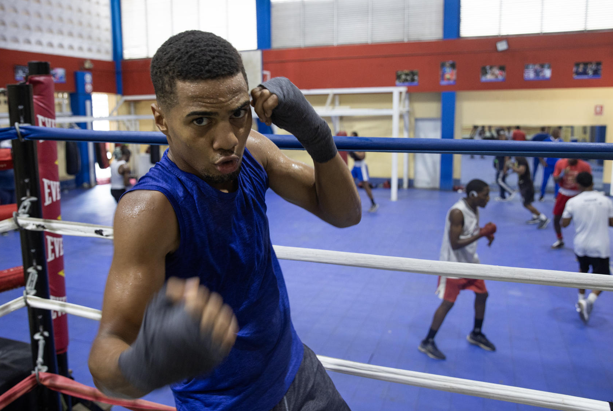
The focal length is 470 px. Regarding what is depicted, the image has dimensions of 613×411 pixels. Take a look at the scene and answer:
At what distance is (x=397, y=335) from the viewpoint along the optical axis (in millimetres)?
3626

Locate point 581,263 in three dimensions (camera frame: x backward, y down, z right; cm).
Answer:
(-402, 50, 235)

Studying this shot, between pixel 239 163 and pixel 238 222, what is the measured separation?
0.14 metres

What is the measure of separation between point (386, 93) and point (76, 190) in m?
7.81

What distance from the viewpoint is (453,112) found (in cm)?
1058

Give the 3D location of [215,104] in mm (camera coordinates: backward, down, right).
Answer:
(-872, -189, -172)

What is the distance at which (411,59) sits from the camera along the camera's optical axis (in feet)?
34.8

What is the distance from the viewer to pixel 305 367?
1.22 meters

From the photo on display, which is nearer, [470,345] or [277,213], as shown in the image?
[470,345]

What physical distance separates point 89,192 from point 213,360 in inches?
445

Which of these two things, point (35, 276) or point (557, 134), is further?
point (557, 134)

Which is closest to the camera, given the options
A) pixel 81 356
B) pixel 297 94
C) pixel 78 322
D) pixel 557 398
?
pixel 297 94

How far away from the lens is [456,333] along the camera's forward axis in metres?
3.68

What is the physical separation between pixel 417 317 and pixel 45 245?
2.99m

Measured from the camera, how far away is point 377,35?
1092 cm

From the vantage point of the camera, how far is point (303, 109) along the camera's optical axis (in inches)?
40.1

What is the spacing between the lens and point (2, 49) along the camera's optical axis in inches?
385

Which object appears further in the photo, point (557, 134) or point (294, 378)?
point (557, 134)

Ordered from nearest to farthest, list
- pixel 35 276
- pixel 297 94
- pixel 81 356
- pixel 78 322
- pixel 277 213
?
1. pixel 297 94
2. pixel 35 276
3. pixel 81 356
4. pixel 78 322
5. pixel 277 213

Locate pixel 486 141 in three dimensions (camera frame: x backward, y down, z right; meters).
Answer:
(-1.14, -0.16, 0.44)

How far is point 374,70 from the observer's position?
35.7 ft

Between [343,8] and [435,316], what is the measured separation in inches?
369

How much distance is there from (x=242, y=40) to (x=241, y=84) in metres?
11.8
